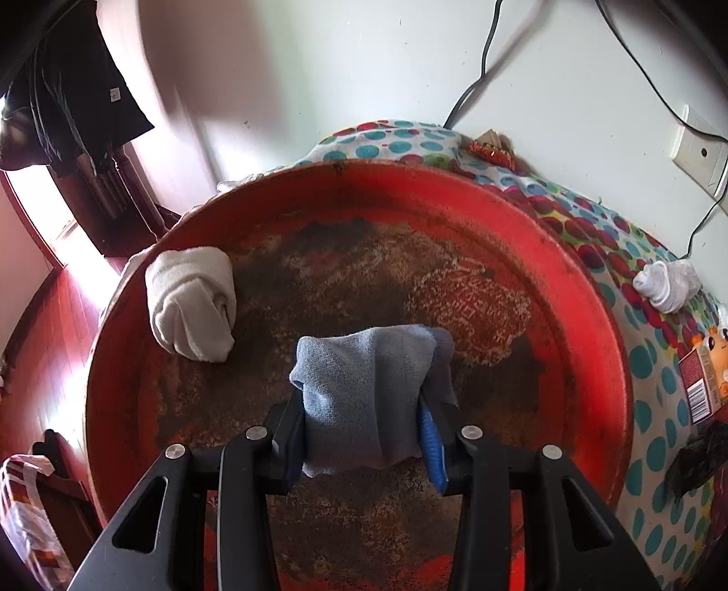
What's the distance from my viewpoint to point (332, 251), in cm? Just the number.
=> 20.5
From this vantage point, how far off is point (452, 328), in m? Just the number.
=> 0.162
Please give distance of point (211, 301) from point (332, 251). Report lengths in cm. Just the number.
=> 10.1
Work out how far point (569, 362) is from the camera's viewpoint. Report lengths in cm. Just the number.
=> 13.9
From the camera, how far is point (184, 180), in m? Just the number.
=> 0.883
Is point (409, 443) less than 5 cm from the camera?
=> No
